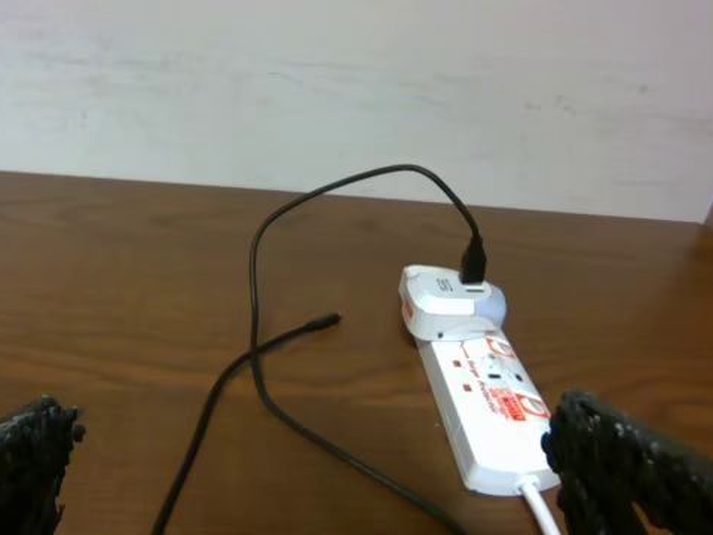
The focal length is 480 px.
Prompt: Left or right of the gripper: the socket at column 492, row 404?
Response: Right

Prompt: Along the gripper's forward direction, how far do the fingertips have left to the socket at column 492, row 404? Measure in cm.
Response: About 16.1 centimetres

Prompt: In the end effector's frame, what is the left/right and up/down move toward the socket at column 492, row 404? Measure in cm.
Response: 11.8 centimetres right / 12.9 centimetres down

